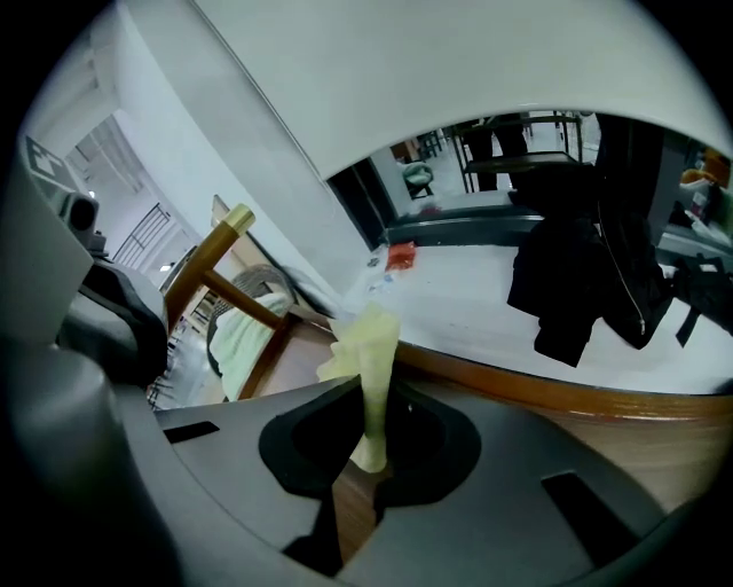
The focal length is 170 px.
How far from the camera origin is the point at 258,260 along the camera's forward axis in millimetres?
849

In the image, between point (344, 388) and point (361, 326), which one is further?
point (361, 326)

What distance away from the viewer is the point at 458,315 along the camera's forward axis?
399mm

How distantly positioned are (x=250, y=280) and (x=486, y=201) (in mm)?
1075

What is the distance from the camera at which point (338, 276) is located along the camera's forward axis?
62.8 centimetres

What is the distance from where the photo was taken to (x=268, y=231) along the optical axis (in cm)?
49.6

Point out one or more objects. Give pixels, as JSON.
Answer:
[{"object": "cloth", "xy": [369, 345]}]

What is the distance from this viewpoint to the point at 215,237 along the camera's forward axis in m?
0.14

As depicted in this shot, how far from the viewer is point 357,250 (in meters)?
0.68

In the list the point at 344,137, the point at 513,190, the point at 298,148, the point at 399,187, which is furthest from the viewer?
the point at 399,187

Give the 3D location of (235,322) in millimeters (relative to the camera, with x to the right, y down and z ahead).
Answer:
(-542, 118, 576)

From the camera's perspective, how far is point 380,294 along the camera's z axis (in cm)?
57.5

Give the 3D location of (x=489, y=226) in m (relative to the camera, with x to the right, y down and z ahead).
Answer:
(0.364, -0.207, 0.462)

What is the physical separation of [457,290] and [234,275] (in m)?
1.61

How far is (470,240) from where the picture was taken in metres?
0.51

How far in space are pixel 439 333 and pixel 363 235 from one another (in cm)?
47.8

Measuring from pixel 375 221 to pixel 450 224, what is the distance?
0.31m

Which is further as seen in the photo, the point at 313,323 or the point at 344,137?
the point at 344,137
